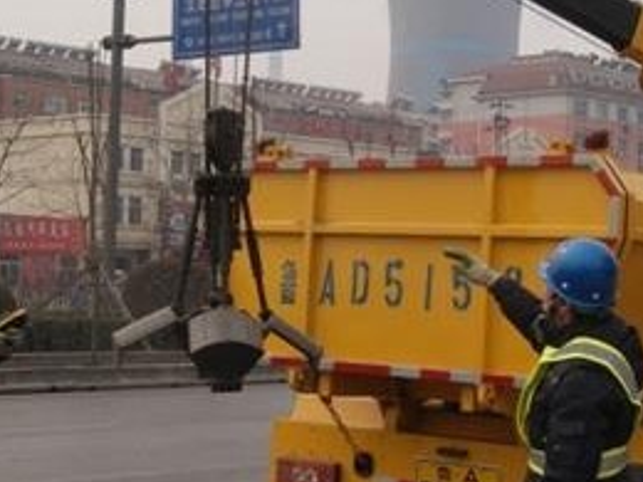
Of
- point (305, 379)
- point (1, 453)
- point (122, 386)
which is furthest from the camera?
point (122, 386)

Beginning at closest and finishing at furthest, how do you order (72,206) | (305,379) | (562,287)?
(562,287)
(305,379)
(72,206)

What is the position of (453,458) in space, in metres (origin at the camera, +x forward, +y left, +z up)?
(6.97, -0.58, -0.95)

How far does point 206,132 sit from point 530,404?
1.80 m

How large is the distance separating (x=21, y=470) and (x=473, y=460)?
7.23 meters

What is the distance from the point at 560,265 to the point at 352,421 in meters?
2.57

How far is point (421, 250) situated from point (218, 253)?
1.00 meters

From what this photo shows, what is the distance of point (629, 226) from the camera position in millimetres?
6113

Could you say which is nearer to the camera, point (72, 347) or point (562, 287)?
point (562, 287)

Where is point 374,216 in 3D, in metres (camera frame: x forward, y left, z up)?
(7.04, -0.23, 0.11)

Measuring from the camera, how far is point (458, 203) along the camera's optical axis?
6692mm

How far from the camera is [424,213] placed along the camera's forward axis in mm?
6840

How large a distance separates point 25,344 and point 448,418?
1914cm

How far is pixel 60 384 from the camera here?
23499mm

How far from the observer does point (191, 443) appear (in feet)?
52.1

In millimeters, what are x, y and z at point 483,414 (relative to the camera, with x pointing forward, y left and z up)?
(6992, -710, -762)

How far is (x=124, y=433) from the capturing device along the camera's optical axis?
54.9ft

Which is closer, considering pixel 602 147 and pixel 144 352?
pixel 602 147

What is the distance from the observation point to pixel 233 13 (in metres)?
21.9

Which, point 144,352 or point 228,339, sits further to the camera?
point 144,352

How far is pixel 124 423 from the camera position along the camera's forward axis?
17.9 meters

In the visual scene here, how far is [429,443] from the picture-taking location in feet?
23.2

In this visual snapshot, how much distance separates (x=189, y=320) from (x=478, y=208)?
1343mm
